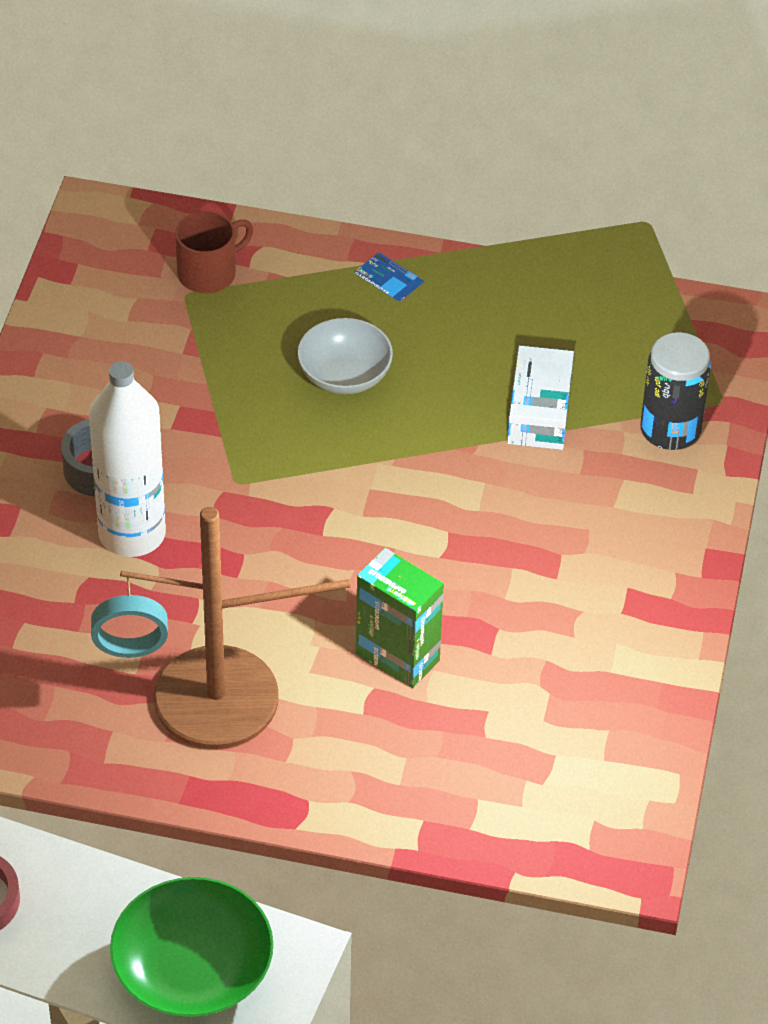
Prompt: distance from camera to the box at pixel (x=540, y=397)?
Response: From the viewpoint of this photo, the box at pixel (x=540, y=397) is 4.19 metres away.

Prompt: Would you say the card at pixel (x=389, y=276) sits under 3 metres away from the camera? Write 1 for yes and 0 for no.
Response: 0

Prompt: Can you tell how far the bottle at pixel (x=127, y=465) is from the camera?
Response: The camera sees the bottle at pixel (x=127, y=465) at a depth of 3.94 metres.

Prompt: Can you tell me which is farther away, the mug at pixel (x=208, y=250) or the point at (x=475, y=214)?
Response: Of the two, the mug at pixel (x=208, y=250) and the point at (x=475, y=214), the farther is the point at (x=475, y=214).

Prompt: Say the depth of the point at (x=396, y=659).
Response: The depth at the point at (x=396, y=659) is 3.92 metres.

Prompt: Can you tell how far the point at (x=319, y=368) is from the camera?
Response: From the viewpoint of this photo, the point at (x=319, y=368) is 4.29 metres away.

